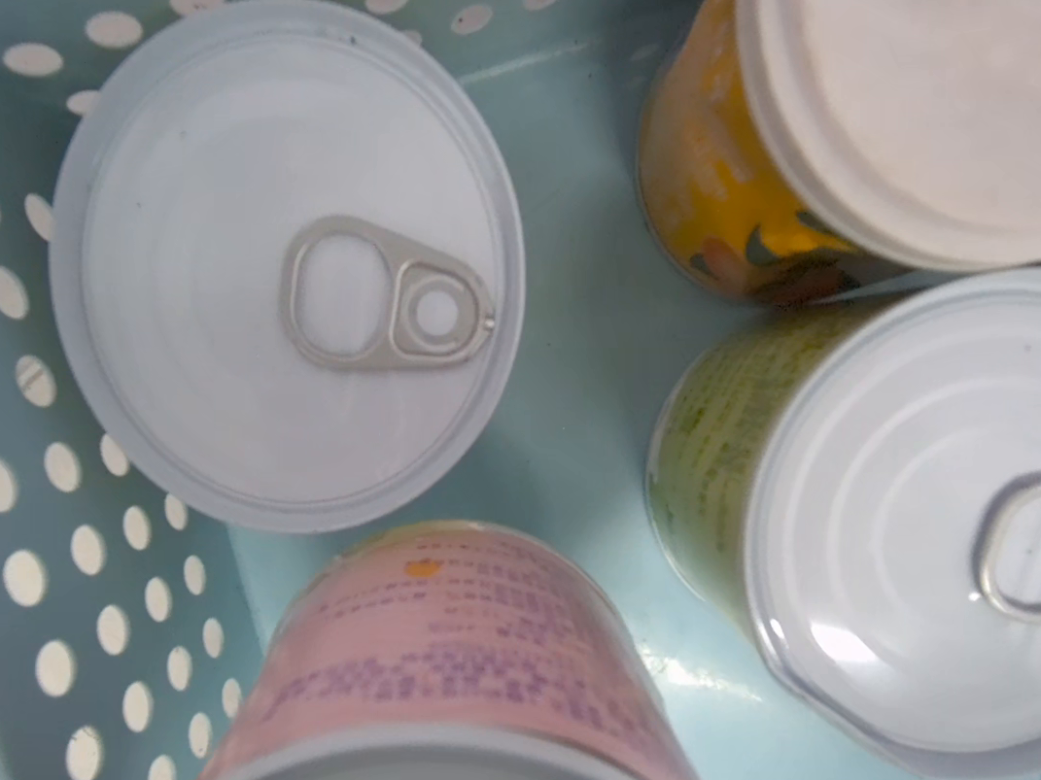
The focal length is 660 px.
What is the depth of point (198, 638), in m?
0.149
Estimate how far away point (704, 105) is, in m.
0.103
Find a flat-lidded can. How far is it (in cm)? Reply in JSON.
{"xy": [958, 481], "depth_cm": 10.1}
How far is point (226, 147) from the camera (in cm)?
9.9
